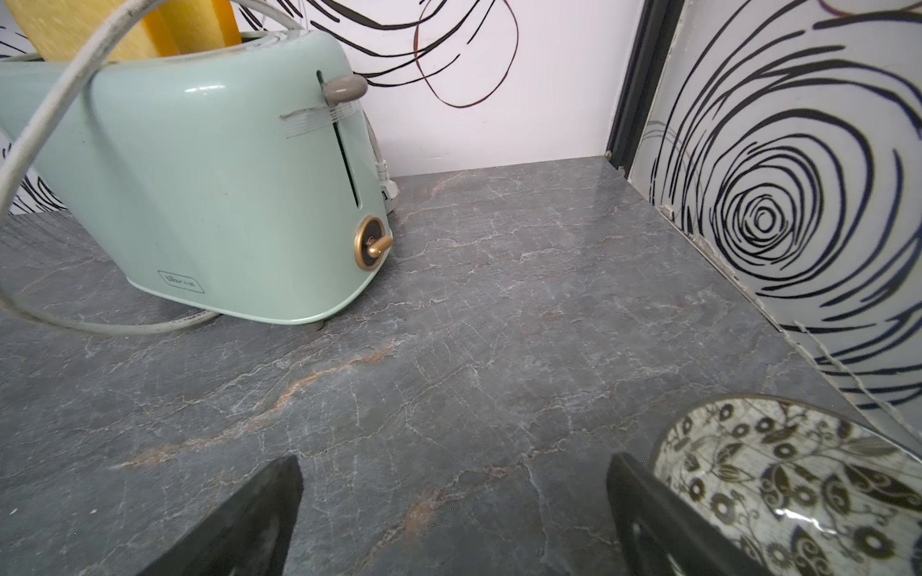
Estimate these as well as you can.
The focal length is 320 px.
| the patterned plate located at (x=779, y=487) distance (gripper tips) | 151 mm |
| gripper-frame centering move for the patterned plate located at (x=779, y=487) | right: 141 mm, then down: 47 mm |
